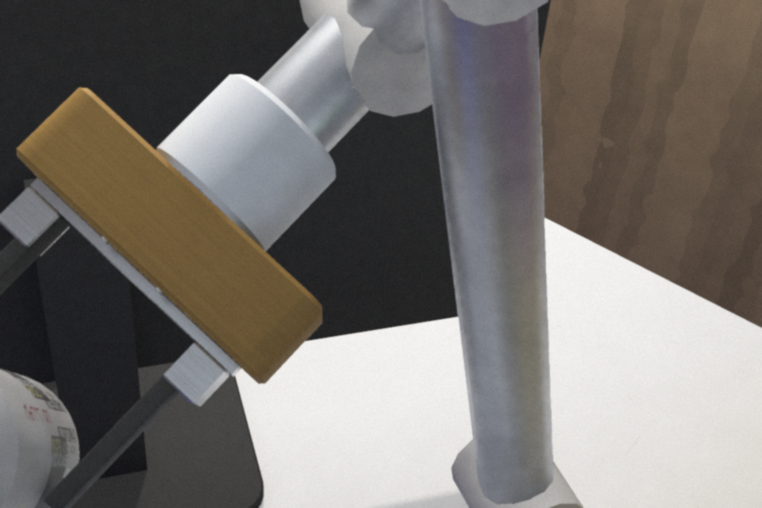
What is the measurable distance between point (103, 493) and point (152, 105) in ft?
1.054

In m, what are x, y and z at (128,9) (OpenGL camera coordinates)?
(-0.140, 0.136, -0.677)

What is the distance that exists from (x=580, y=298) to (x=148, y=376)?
390 millimetres

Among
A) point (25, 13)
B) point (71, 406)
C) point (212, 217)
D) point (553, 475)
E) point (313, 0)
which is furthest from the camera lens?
point (71, 406)

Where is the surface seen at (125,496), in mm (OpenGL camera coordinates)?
(-188, -178, -893)

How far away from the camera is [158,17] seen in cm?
68.6

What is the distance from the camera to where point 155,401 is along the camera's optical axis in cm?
55.0

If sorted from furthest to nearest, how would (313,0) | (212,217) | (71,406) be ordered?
(71,406) > (313,0) > (212,217)

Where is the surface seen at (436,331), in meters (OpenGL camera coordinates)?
(0.048, -0.067, -1.054)

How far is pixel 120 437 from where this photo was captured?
1.794 feet

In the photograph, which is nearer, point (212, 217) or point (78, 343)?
point (212, 217)

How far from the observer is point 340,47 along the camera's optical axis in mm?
570

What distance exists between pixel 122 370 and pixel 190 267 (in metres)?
0.312

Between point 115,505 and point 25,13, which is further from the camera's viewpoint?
point 115,505

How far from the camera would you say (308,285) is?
2.838 ft

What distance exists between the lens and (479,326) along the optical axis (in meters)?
0.631

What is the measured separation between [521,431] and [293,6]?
0.278 m

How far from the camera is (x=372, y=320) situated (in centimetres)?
91.0

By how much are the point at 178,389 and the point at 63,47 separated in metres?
0.238

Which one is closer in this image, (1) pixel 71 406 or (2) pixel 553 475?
(2) pixel 553 475

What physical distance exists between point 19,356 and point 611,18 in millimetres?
804

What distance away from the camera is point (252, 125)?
0.549m

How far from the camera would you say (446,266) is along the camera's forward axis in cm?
89.2
